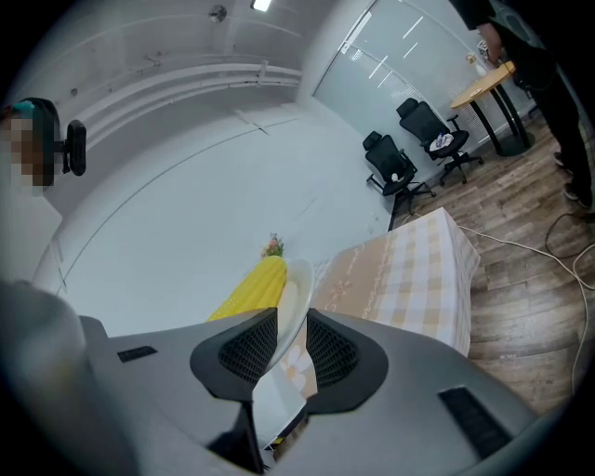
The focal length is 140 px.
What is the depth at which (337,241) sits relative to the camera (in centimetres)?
126.7

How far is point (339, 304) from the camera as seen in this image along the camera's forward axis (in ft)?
1.419

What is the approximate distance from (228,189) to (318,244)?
867mm

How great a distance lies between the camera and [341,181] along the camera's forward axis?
1.594 metres

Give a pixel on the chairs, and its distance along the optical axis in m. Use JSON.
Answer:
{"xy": [404, 158], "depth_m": 1.489}

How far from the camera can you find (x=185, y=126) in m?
1.063

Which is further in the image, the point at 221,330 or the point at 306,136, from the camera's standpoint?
the point at 306,136

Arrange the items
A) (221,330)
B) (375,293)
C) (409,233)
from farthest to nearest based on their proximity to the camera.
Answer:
(409,233) → (375,293) → (221,330)

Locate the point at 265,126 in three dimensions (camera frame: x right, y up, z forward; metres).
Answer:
(-0.372, 1.393, 1.462)

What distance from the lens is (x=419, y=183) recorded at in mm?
1549

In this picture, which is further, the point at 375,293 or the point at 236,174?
the point at 236,174

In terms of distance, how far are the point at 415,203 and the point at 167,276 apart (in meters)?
2.776

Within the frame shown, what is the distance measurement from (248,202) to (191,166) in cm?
62.4

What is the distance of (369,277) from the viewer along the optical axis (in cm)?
41.2

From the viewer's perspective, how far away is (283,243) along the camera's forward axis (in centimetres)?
105.8

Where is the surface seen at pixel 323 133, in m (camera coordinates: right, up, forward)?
(0.448, 1.649, 1.878)

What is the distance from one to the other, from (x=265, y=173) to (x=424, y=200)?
2.032 metres

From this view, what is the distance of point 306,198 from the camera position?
128.9 cm
